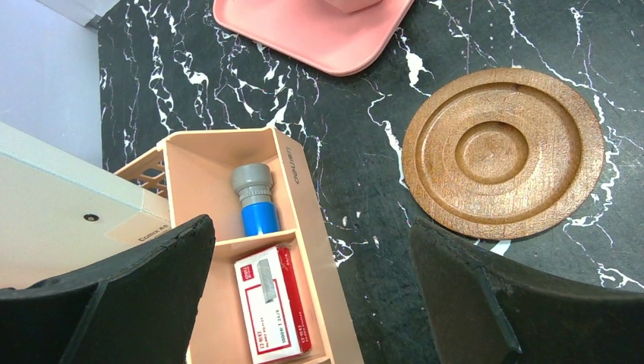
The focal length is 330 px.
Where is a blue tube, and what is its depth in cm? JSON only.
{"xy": [258, 216], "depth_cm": 25.2}
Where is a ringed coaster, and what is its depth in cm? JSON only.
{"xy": [503, 151], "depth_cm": 20.1}
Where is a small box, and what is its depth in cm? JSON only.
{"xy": [269, 307], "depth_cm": 21.4}
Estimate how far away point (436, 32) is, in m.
0.244
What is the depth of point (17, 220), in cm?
19.2
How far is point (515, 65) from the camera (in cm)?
21.4
